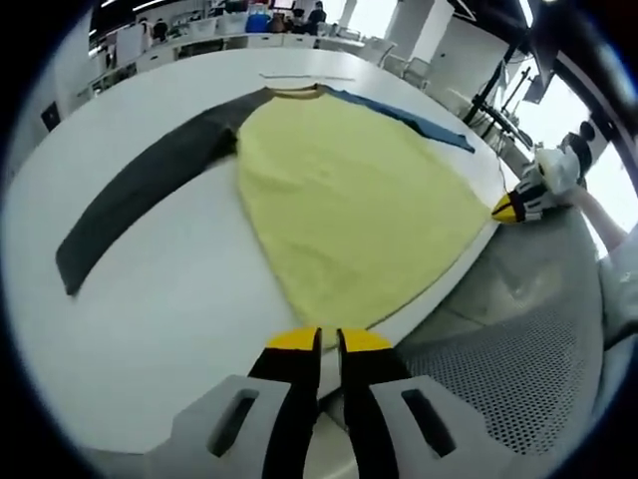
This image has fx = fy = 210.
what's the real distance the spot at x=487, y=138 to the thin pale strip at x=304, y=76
Roughly 191.4 centimeters.

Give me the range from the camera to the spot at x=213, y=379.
Roughly 10.8 centimeters.

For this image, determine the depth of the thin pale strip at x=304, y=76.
Depth: 44.9 centimeters.

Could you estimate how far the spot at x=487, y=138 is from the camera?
Estimated at 141.2 centimeters.

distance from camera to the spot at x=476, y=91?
Somewhere near 286.7 centimeters.

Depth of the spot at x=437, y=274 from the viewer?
The camera is 20.1 centimeters from the spot at x=437, y=274.

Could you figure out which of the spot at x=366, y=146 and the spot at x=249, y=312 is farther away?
The farther one is the spot at x=366, y=146.

